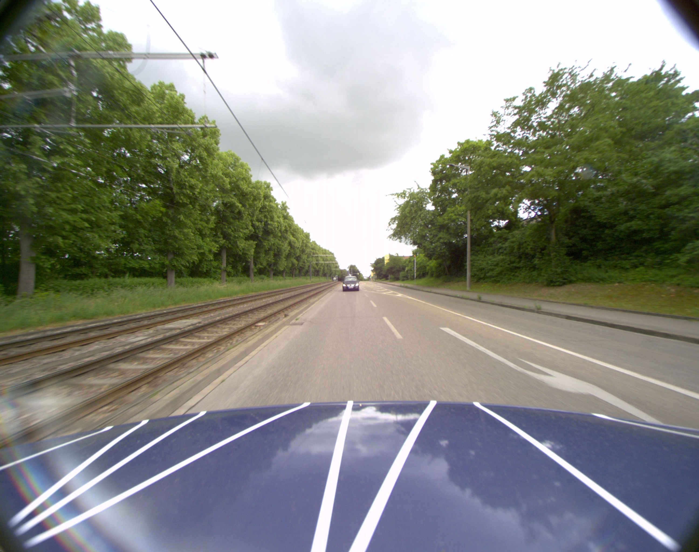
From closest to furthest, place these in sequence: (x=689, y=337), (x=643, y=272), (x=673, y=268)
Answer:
(x=689, y=337), (x=673, y=268), (x=643, y=272)

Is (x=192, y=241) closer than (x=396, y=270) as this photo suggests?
Yes

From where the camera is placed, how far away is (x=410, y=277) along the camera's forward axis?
47.2 m

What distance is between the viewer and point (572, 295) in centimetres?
1273

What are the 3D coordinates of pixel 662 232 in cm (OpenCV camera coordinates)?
(1395, -208, 1100)

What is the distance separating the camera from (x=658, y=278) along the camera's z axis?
1039 centimetres

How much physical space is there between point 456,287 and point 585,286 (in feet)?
37.9

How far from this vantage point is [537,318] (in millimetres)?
9459

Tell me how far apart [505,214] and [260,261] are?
30.3 meters

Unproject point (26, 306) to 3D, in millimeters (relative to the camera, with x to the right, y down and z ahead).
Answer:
(-11488, 983, 8703)

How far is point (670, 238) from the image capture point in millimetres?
10148

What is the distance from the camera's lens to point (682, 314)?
8078mm

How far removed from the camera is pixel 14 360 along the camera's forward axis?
5789mm

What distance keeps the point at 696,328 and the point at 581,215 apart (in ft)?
31.6

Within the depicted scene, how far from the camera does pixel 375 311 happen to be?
1105cm

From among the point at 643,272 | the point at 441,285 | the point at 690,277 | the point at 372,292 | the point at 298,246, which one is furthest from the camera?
the point at 298,246

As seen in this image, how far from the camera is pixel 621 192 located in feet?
41.6

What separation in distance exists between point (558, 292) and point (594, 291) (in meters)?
1.75

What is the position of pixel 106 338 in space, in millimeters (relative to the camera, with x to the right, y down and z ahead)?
(-7760, 1894, 7796)

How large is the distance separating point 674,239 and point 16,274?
30.0 m

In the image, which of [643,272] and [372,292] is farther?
[372,292]

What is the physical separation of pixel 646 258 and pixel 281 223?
1290 inches

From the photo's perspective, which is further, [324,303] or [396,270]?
[396,270]
